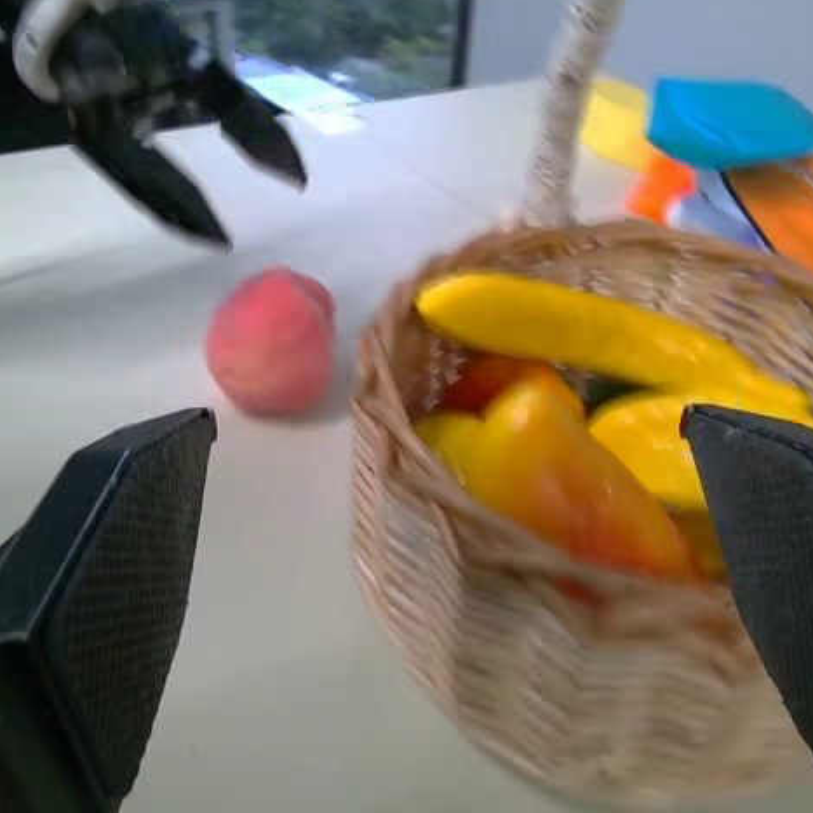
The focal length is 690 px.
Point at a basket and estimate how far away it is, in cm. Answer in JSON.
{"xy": [639, 700], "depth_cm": 16.9}
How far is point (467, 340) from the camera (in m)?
0.269
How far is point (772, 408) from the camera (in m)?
0.271
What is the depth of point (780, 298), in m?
0.276
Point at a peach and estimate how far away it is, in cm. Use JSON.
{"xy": [268, 342], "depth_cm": 31.7}
